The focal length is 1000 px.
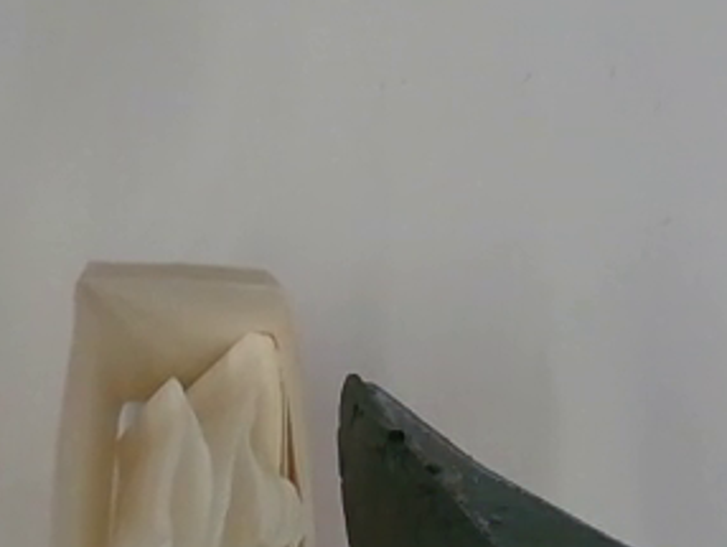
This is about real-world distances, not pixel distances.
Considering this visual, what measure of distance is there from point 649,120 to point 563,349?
0.105 metres

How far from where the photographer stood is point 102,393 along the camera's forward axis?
0.263 meters

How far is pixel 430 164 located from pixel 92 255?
141mm

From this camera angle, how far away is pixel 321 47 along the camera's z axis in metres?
0.433

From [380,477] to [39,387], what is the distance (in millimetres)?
279

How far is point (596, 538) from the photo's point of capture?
0.095 m

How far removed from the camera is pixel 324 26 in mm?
438

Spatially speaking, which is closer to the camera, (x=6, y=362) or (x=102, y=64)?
(x=6, y=362)

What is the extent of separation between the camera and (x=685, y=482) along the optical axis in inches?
14.32

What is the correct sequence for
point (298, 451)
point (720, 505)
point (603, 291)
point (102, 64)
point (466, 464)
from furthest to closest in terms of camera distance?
point (102, 64) > point (603, 291) > point (720, 505) > point (298, 451) > point (466, 464)

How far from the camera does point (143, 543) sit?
0.796 ft

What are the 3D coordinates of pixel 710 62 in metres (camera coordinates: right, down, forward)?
(0.139, -0.086, 0.432)

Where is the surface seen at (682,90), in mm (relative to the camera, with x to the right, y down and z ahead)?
(126, -74, 427)

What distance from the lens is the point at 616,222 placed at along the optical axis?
0.403 m

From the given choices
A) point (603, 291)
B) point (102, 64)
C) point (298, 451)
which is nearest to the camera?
point (298, 451)

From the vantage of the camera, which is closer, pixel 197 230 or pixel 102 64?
pixel 197 230

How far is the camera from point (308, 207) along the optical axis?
1.319 ft

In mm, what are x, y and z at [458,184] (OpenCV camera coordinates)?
(36, -35, 408)

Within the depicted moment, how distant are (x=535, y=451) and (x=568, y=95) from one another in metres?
0.149

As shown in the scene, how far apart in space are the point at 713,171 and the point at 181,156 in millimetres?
209

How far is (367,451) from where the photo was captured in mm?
128

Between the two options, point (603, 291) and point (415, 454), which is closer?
point (415, 454)

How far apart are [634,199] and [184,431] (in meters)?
0.226
